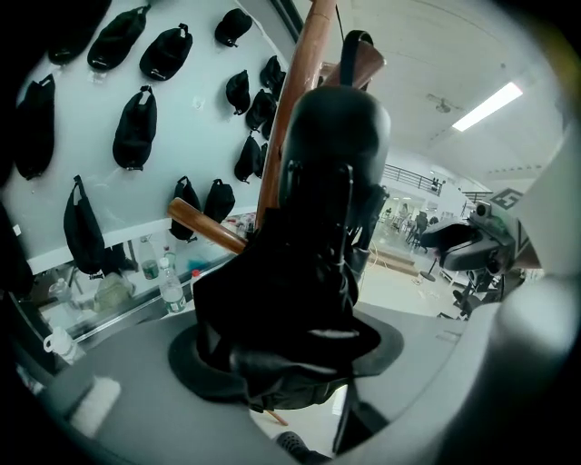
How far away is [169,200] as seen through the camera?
0.443 metres

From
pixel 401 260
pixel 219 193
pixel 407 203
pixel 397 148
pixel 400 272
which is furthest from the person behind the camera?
pixel 407 203

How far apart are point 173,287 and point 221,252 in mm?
580

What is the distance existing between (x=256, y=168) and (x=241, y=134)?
21.5 centimetres

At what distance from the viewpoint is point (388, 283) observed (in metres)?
1.878

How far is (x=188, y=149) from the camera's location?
0.438 meters

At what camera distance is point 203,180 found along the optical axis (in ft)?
1.851

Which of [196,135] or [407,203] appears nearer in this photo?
[196,135]

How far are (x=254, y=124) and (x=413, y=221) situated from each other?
5.212 meters

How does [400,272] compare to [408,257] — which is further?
[408,257]

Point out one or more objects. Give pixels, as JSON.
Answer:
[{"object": "umbrella", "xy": [318, 272]}]

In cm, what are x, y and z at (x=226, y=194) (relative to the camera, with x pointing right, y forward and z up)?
(-32.4, 64.1, 19.1)

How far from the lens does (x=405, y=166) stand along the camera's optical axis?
3.707 meters

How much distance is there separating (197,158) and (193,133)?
4.39 inches

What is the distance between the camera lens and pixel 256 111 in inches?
24.55

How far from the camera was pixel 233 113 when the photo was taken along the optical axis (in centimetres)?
53.2

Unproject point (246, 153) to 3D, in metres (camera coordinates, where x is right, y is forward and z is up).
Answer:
(-0.250, 0.691, 0.450)

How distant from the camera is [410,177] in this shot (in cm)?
374.2
